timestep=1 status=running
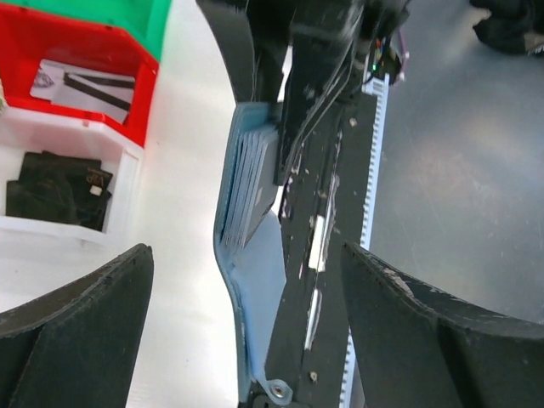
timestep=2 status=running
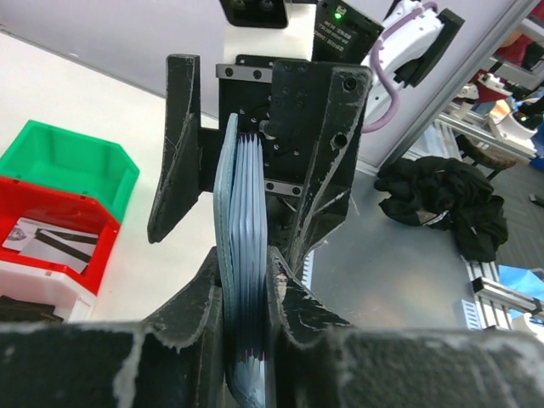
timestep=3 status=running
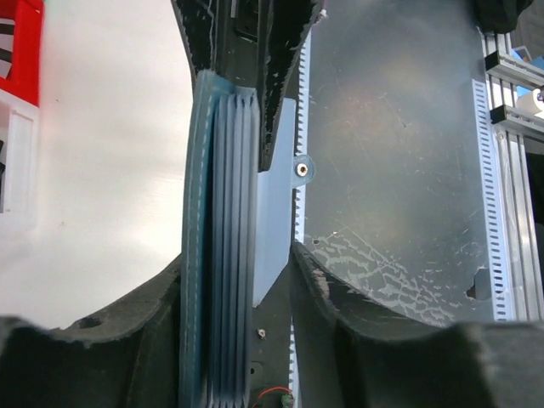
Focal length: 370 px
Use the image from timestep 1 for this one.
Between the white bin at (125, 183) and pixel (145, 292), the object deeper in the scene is the white bin at (125, 183).
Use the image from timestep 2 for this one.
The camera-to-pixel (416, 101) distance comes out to 33 inches.
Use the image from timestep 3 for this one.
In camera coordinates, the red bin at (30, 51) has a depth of 13 inches.
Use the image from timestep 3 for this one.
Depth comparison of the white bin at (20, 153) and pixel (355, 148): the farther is pixel (355, 148).
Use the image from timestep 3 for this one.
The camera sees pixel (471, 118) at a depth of 26 inches.
